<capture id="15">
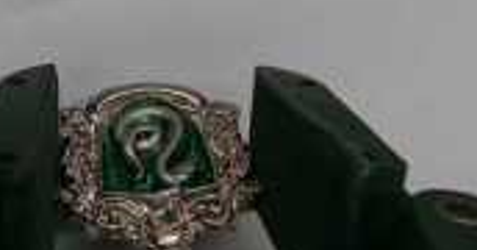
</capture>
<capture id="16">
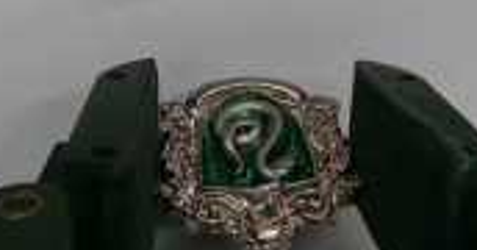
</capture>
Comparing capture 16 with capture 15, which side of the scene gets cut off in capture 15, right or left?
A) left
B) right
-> A
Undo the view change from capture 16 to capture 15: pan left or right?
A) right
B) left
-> B
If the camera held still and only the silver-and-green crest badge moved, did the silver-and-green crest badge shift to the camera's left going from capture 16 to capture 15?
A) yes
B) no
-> A
